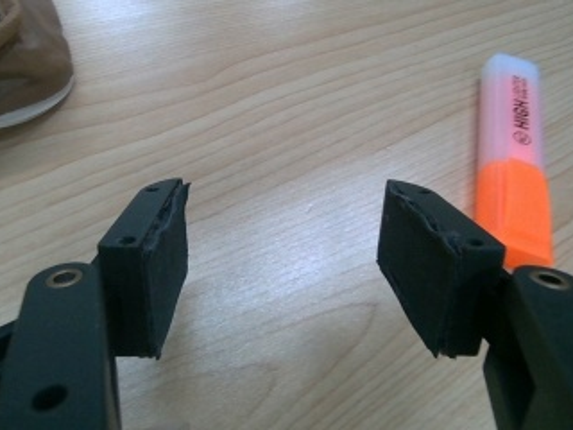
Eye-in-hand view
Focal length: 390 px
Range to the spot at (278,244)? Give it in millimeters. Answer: 137 mm
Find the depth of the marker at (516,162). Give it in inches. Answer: 6.3 in
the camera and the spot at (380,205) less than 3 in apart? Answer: nope
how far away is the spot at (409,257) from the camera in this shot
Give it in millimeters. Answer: 95 mm
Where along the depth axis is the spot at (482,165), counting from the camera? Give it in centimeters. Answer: 16.6 cm
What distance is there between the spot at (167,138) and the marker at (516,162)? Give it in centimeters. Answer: 14.0 cm
